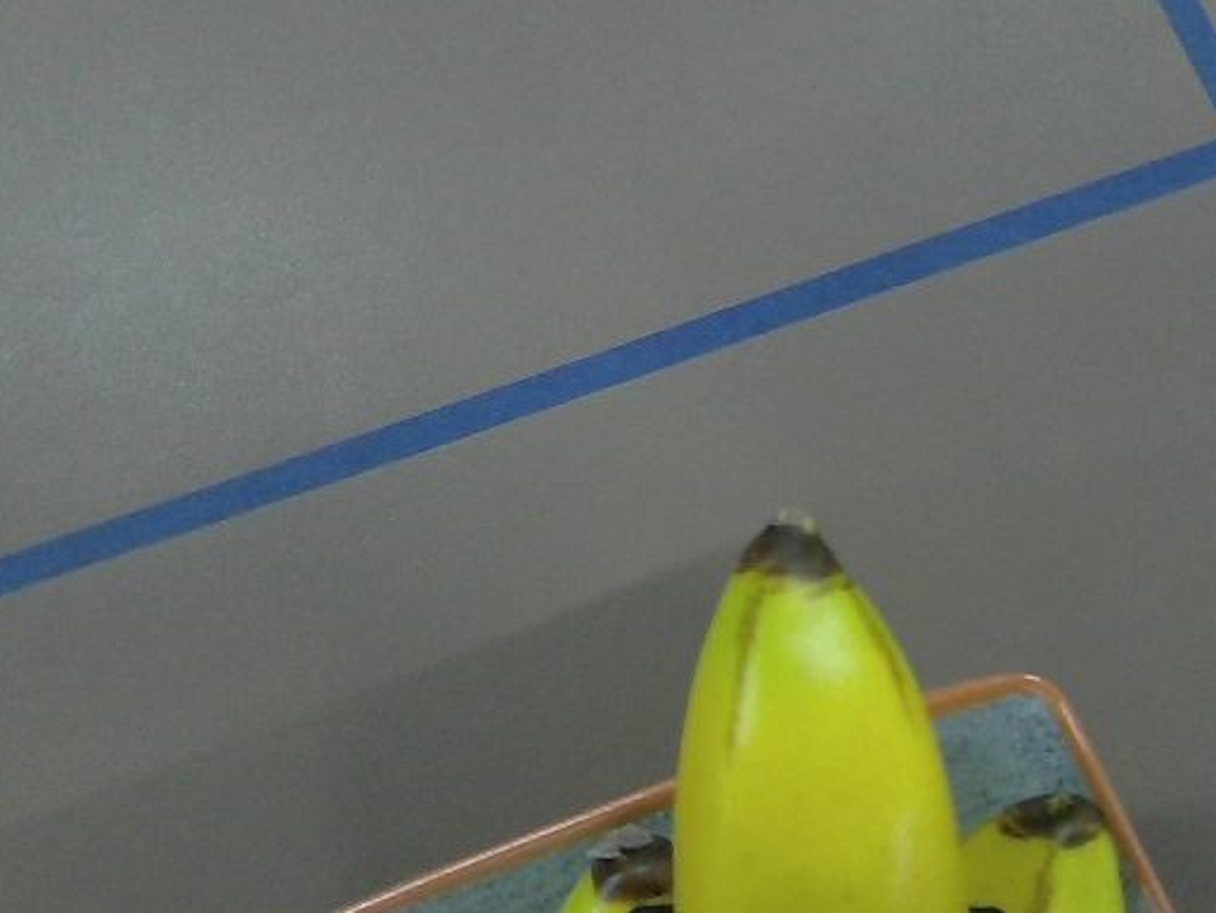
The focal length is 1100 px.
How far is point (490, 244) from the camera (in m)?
0.307
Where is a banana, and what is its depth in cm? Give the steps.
Location: (812, 812)
Edge pixels: (684, 728), (930, 728)
Size in pixels = 930 - 684 = 246 px
Actual size ≈ 3.5 cm
Depth = focal length · actual size / size in pixels = 1100 · 3.5 / 246 = 15.7 cm
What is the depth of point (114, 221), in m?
0.320
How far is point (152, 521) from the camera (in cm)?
29.3
